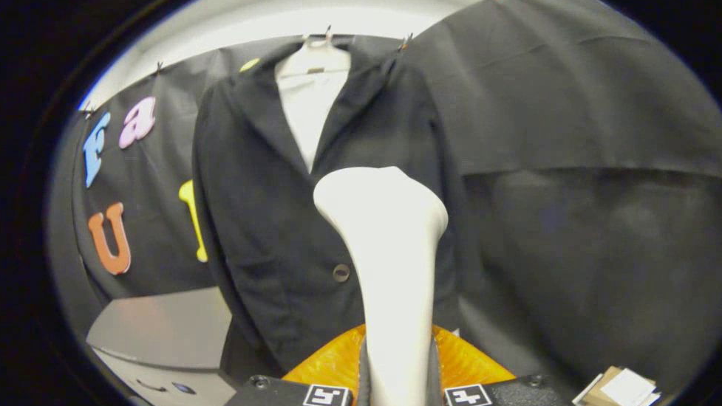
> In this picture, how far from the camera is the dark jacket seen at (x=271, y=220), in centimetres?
approx. 32.9 centimetres
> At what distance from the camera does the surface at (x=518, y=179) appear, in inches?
approx. 18.9 inches
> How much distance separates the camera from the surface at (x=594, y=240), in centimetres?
approx. 30.4 centimetres
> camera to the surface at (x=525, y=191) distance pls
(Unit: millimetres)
approx. 467 millimetres
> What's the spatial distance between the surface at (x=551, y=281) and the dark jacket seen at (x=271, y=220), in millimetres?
approx. 617 millimetres
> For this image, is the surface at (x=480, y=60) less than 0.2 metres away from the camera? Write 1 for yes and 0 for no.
0
